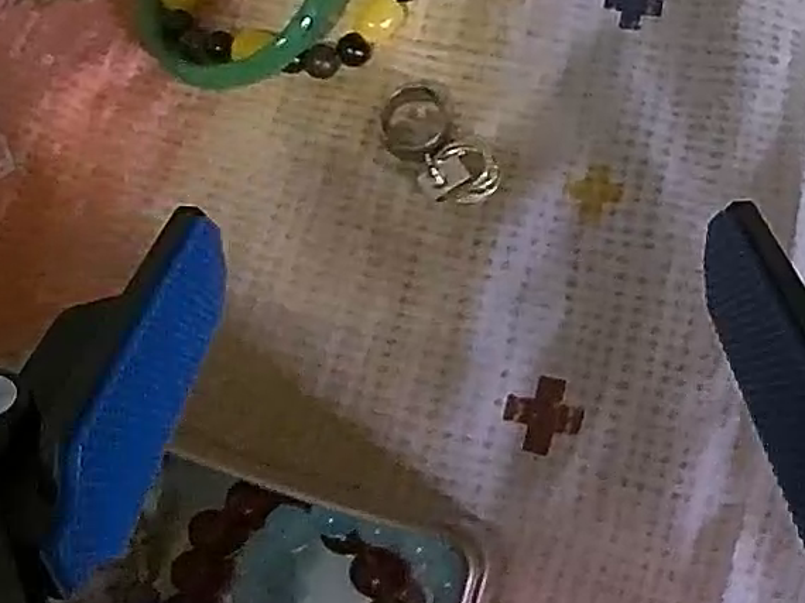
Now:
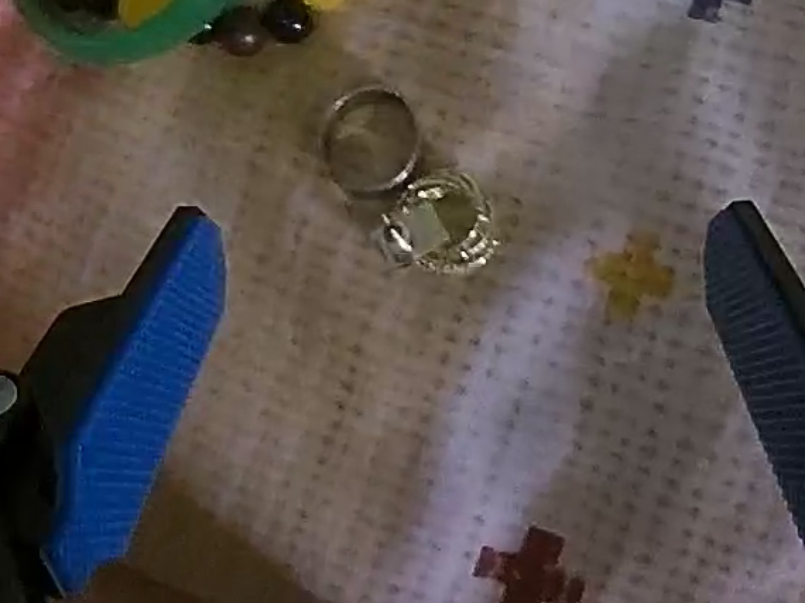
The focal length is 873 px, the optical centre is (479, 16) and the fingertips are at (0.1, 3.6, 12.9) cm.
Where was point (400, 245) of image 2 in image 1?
[437, 183]
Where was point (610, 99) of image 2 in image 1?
[572, 83]
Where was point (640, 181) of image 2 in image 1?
[595, 132]
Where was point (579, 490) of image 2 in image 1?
[573, 344]
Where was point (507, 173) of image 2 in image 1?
[506, 136]
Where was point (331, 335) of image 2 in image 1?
[394, 251]
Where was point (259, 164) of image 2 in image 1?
[337, 147]
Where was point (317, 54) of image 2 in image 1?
[374, 73]
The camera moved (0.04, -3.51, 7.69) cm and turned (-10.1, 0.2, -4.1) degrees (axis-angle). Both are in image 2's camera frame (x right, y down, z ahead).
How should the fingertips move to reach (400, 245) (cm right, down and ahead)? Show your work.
In image 1: (437, 183)
Lens distortion: small
Corrected for the turn = (437, 183) rotated by (10.1, -0.2, 4.1) degrees = (429, 24)
Parallax in y = 24 - 245 = -221 px
Pixels from centre = 24 - 16 = 8 px
Depth = (focal length × move down - pixels from centre × move ahead) / parallax = (873 × (-3.51) - 8 × 7.69) / (-221) = (-3064.23 - 61.52) / (-221) = -3125.75 / (-221) = 14.1 cm
Right of the camera = (x - centre x) × depth / focal length = (400 - 479) × 14.1 / 873 = -1.3 cm
Down from the camera = (y - centre y) × depth / focal length = (245 - 16) × 14.1 / 873 = 3.7 cm
Offset = (right, down, depth) - fingertips = (-1.3, 3.7, 14.1) - (0.1, 3.6, 12.9) = (-1.4, 0.1, 1.2) cm
If I closed now, would that point be between the fingertips? maybe
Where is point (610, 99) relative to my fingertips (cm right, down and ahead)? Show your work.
In image 1: (572, 83)
Lens distortion: small
Corrected for the turn = (572, 83) rotated by (10.1, -0.2, 4.1) degrees = (570, -65)
Parallax in y = -65 - 99 = -164 px
Pixels from centre = -65 - 16 = -81 px
Depth = (focal length × move down - pixels from centre × move ahead) / parallax = (873 × (-3.51) - (-81) × 7.69) / (-164) = (-3064.23 - (-622.89)) / (-164) = -2441.34 / (-164) = 14.9 cm
Right of the camera = (x - centre x) × depth / focal length = (610 - 479) × 14.9 / 873 = 2.2 cm
Down from the camera = (y - centre y) × depth / focal length = (99 - 16) × 14.9 / 873 = 1.4 cm
Offset = (right, down, depth) - fingertips = (2.2, 1.4, 14.9) - (0.1, 3.6, 12.9) = (2.1, -2.2, 2.0) cm
If I closed now, would that point be between the fingertips? no
